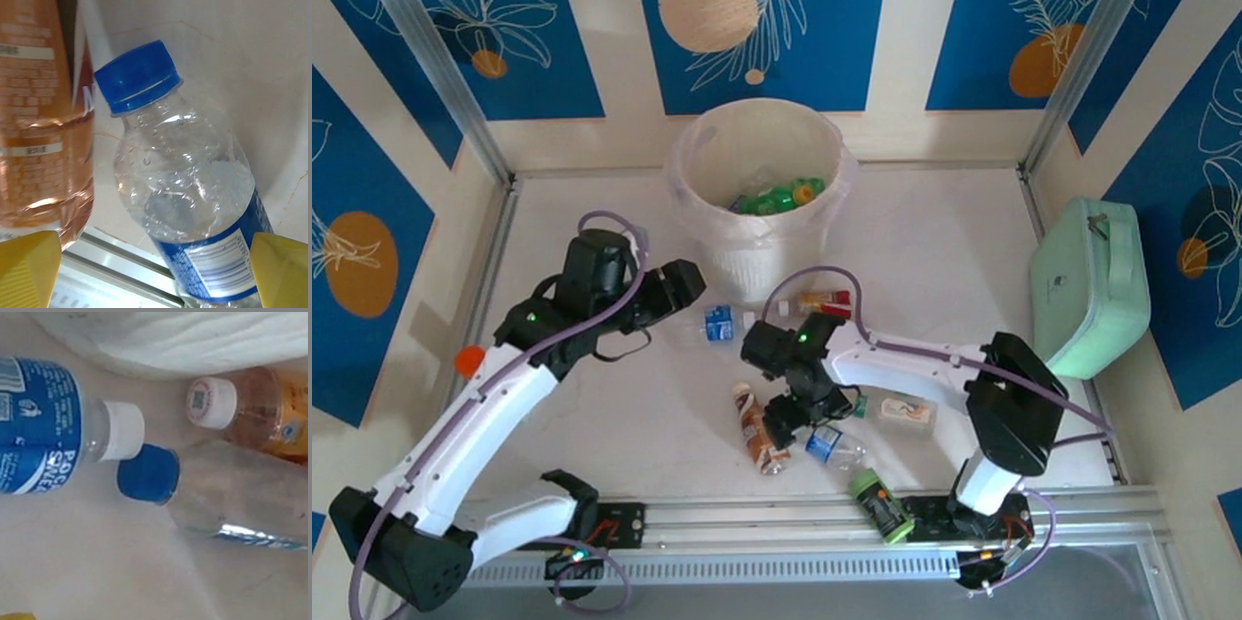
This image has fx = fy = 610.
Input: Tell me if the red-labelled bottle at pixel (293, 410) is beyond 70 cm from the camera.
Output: No.
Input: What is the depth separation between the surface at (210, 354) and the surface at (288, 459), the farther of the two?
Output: 9.0 cm.
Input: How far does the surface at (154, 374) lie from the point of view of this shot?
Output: 35.1 cm.
